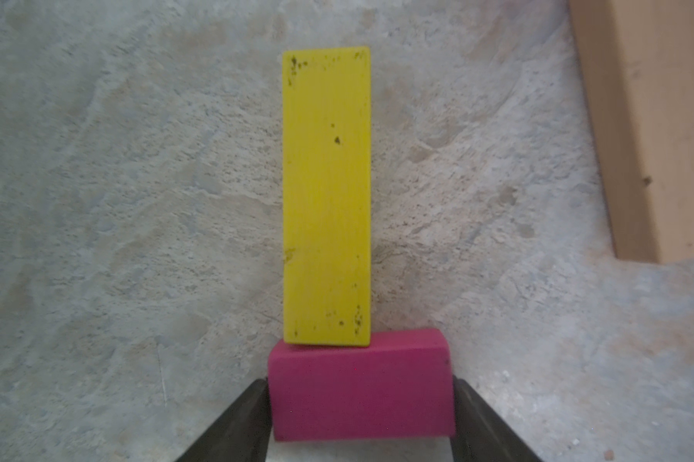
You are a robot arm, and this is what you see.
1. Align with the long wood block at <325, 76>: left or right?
left
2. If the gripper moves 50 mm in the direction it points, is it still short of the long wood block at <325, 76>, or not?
no
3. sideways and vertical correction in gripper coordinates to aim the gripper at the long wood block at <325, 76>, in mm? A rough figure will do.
11 mm to the left / 95 mm up
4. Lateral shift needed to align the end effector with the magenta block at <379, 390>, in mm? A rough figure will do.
6 mm to the right
